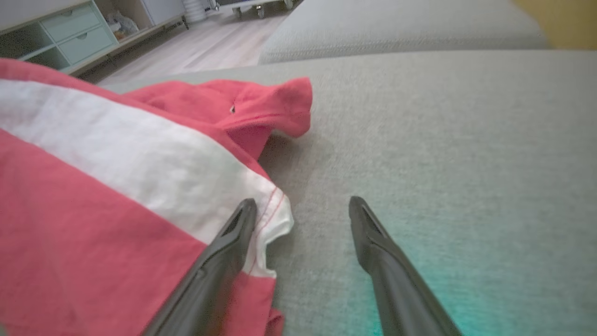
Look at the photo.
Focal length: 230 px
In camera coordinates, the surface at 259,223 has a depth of 10.6cm.
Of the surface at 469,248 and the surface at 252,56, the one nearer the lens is the surface at 469,248.
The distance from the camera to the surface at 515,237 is 9.8cm.
